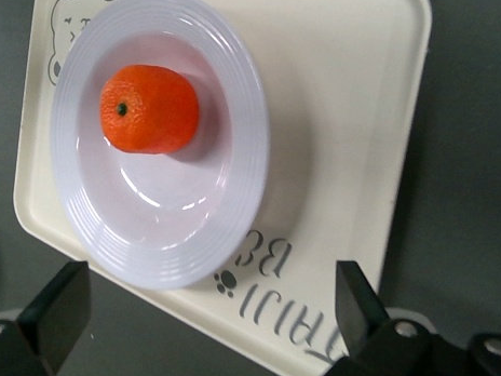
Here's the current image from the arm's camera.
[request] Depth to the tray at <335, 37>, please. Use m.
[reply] 0.269m.
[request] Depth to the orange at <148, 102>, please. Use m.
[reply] 0.284m.
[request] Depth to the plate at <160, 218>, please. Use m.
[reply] 0.346m.
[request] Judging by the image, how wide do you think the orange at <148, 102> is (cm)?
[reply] 7.0cm.
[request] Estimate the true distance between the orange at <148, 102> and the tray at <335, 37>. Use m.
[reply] 0.131m.
